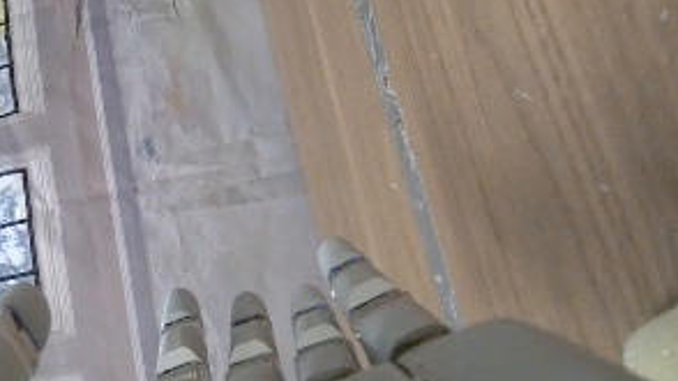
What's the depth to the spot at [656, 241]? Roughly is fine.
7 in

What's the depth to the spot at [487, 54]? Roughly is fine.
9 in

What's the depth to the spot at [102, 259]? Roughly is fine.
19 in

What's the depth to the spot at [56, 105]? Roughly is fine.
21 in

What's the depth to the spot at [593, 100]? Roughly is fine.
7 in

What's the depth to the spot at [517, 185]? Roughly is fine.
9 in

